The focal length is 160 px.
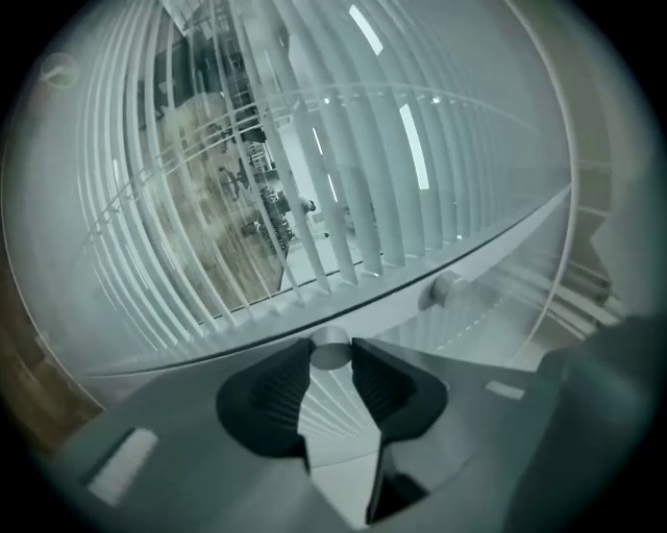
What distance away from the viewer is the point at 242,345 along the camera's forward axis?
0.102 metres

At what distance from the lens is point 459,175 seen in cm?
11.2

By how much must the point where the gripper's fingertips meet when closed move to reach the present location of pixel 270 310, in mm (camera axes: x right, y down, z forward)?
(-61, -15, 14)

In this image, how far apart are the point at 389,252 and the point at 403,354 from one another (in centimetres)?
8.4

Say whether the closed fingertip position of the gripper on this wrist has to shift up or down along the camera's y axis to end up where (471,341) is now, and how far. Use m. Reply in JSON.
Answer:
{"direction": "down", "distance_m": 0.095}

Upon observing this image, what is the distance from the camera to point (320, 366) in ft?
0.336

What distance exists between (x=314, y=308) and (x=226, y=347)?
0.078 m

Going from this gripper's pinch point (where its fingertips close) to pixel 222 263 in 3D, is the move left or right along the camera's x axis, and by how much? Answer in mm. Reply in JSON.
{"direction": "left", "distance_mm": 95}

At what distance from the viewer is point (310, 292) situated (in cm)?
13.2

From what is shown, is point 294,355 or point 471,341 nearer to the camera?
point 294,355

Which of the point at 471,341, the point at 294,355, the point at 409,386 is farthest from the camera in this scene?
the point at 471,341

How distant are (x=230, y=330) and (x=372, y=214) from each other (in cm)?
15.1

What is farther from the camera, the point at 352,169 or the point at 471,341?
the point at 471,341

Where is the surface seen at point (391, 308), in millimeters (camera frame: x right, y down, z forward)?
(41, 31, 106)

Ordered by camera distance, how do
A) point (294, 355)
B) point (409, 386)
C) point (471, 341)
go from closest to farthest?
point (409, 386) → point (294, 355) → point (471, 341)

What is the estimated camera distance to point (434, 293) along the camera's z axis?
10.7 centimetres

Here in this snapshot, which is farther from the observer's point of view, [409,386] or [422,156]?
[422,156]

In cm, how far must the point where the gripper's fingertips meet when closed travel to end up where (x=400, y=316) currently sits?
4.5

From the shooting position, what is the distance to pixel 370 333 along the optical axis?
0.109 m

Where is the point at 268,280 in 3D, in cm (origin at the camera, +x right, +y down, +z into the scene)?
(-5.4, 1.2, 12.5)

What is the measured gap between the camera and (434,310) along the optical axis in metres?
0.161

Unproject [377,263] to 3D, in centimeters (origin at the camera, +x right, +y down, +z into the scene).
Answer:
(3.5, -0.1, 12.3)

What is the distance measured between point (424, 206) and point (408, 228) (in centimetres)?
2.4

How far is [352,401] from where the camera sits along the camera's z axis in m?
0.200

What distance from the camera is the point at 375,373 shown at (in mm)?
68

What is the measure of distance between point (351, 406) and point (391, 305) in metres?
0.226

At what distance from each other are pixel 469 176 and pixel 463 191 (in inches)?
0.77
